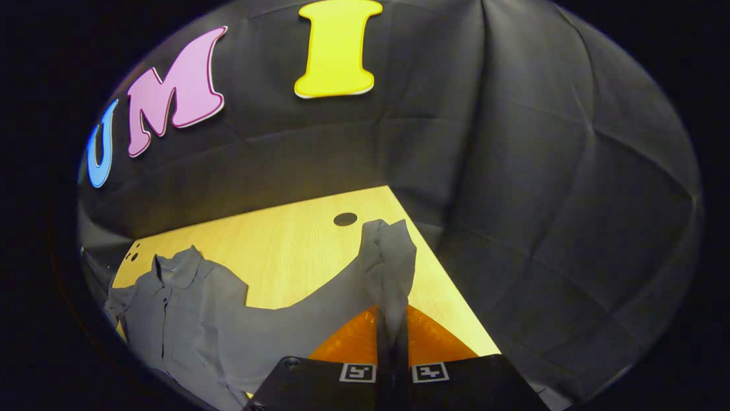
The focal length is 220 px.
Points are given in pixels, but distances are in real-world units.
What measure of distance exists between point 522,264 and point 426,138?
423 millimetres

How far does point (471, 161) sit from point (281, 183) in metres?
0.48

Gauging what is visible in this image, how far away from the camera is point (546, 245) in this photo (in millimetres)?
314

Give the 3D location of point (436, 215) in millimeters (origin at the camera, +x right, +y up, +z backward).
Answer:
(210, -32, -597)

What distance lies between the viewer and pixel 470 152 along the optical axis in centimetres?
47.7

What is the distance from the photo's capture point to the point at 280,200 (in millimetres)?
546

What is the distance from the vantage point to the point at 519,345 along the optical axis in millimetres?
351

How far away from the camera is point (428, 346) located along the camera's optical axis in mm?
78

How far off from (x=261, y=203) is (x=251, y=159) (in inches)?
5.87

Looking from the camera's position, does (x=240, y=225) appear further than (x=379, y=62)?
Yes

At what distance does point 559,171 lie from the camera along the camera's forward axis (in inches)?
11.04

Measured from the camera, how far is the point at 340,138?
46.9cm

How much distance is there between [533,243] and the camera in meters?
0.34

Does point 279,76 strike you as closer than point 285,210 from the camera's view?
Yes

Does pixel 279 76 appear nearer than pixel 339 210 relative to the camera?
Yes

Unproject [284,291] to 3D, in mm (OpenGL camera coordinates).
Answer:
(-131, -151, -292)

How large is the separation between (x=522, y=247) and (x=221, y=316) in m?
0.59

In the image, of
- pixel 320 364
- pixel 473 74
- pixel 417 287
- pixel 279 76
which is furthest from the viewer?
pixel 473 74

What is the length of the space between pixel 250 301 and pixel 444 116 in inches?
23.90

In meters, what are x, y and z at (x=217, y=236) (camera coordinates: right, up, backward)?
(-0.392, -0.084, -0.454)

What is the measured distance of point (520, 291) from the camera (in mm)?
368

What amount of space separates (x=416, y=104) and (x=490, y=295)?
1.924 feet

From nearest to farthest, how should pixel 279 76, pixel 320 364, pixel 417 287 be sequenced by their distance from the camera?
1. pixel 320 364
2. pixel 417 287
3. pixel 279 76
